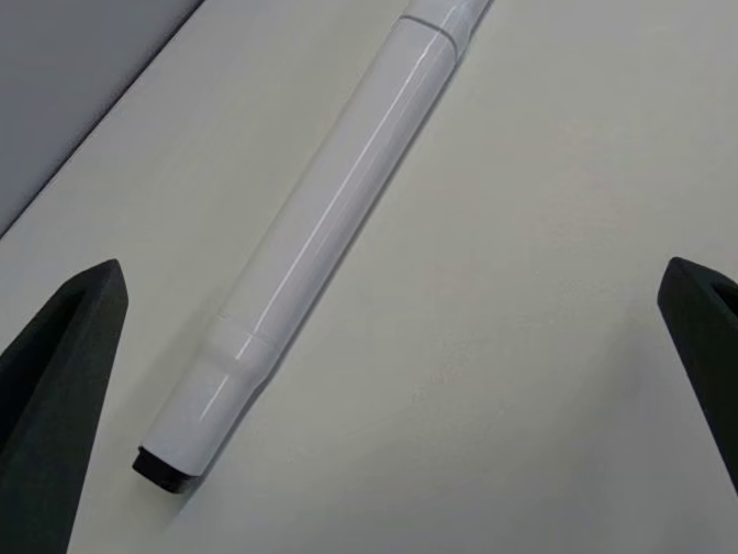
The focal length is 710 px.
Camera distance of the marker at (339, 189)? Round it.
It's about 0.16 metres away.
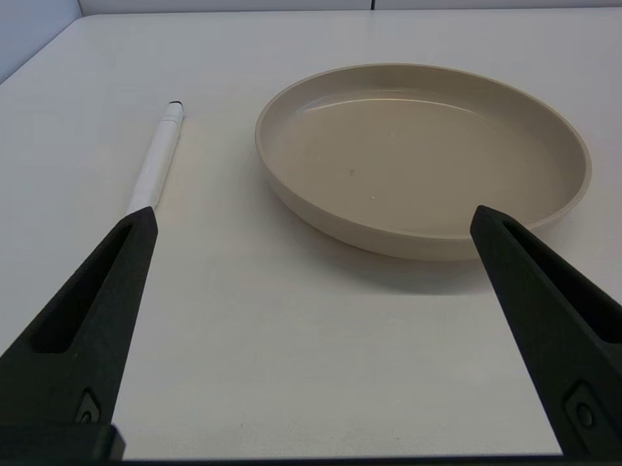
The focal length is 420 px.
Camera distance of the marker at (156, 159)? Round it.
It's about 0.30 metres away.
